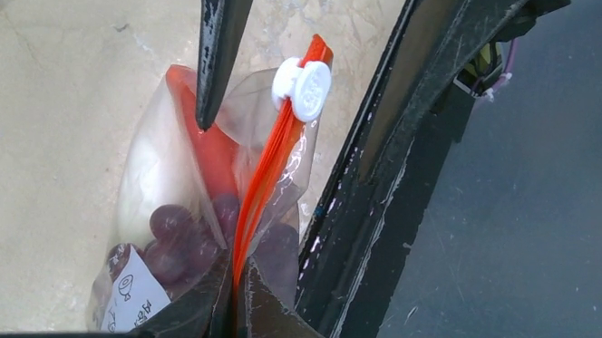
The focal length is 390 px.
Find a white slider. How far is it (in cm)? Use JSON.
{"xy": [300, 83], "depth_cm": 10.0}
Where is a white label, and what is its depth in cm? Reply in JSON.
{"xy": [140, 299], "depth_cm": 16.9}
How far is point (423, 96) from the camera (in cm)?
11.6
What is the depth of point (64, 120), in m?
0.351
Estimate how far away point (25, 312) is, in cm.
33.2
